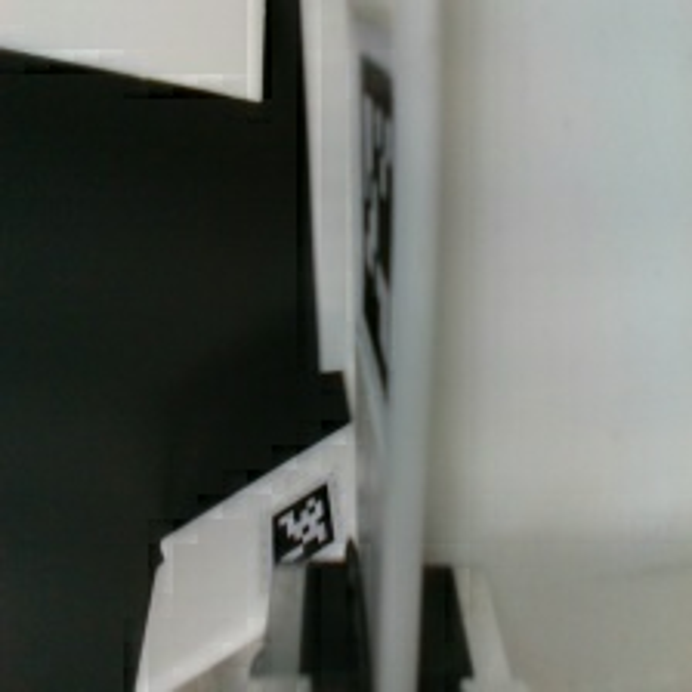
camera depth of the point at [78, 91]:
0.148 metres
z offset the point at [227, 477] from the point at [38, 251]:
0.025 metres
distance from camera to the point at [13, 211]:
0.152 metres
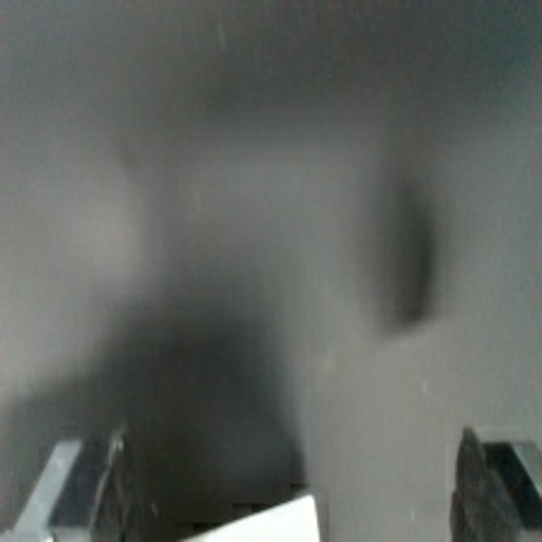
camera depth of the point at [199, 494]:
0.105 metres
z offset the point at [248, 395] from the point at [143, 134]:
0.020 metres
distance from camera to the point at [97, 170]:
0.079 metres
